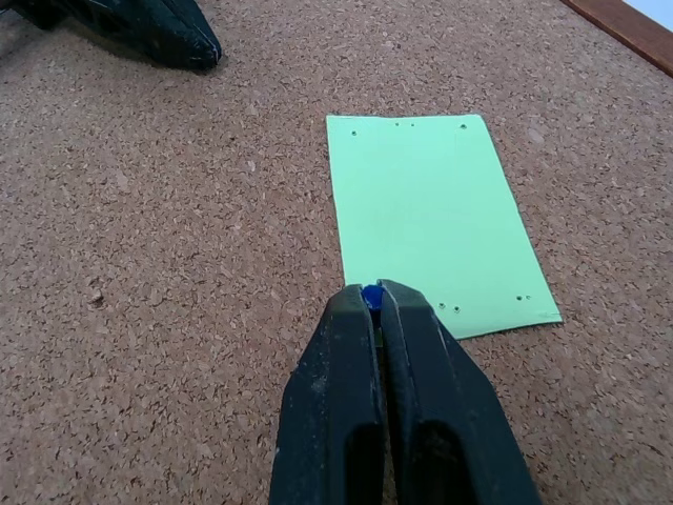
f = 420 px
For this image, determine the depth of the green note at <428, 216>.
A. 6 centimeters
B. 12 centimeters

B. 12 centimeters

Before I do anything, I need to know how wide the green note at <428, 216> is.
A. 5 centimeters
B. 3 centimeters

A. 5 centimeters

